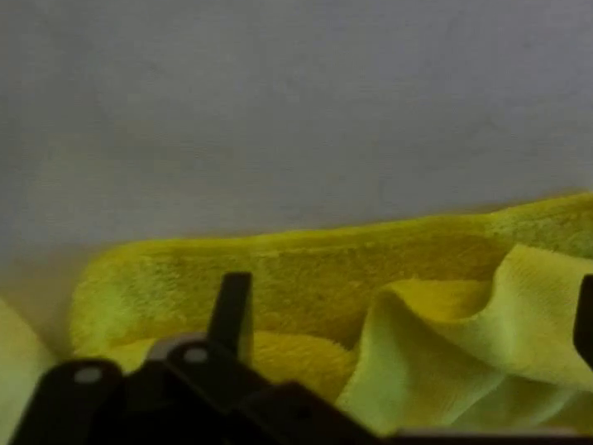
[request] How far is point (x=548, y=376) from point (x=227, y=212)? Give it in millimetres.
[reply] 131 millimetres.
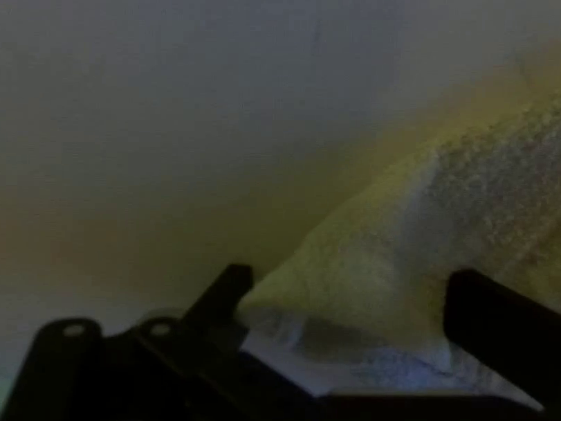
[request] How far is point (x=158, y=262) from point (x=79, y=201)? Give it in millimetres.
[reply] 29 millimetres.
